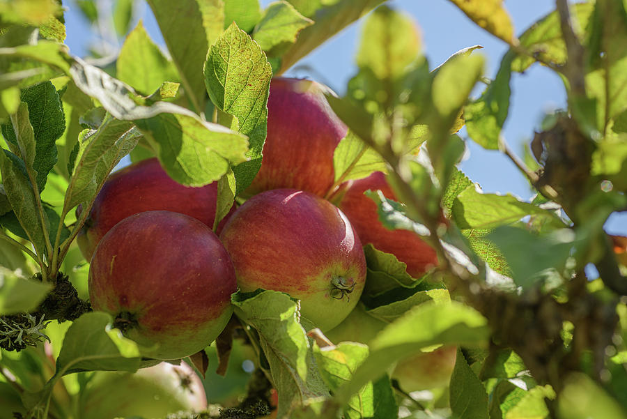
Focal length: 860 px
<question>Would a 0.037 meters slot accommodate the red and green apple located at column 163, row 282 widthwise? True or false?</question>
<answer>false</answer>
<question>Estimate the actual length of the apple located at column 143, row 198. Tell me briefly.</question>
<answer>around 0.076 meters</answer>
<question>how big is the green leaf located at column 240, row 92 lengthwise
Tell me briefly.</question>
<answer>Around 0.074 meters long.</answer>
<question>Would you say the red and green apple located at column 163, row 282 or the apple located at column 143, row 198 is farther from the camera? Answer in a sentence.</question>
<answer>It's the apple.</answer>
